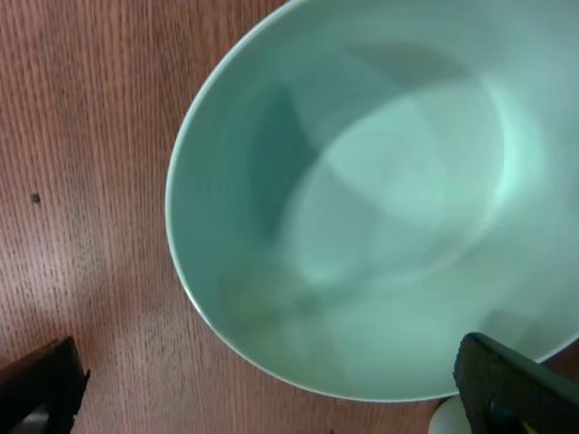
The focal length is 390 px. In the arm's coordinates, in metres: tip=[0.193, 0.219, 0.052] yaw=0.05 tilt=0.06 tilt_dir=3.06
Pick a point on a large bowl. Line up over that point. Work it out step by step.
Large bowl: pixel (413, 187)
Spot straight below the gripper: (281, 237)
Error right in the picture ≈ 0.048 m
Error up in the picture ≈ 0.020 m
Picture right, in the arm's axes = (cos(yaw), sin(yaw)) = (cos(0.05), sin(0.05)) = (0.999, 0.050)
Picture up, in the arm's axes = (-sin(yaw), cos(yaw)) = (-0.050, 0.999)
Move = error right * picture right + error up * picture up = 0.048 * (0.999, 0.050) + 0.020 * (-0.050, 0.999) = (0.047, 0.022) m
Goal = tip + move = (0.193, 0.219) + (0.047, 0.022) = (0.240, 0.241) m
Distance to move = sqrt(0.047^2 + 0.022^2) = 0.052 m
Lined up before the move (within 0.02 m)? 0.052 >= 0.02, so no
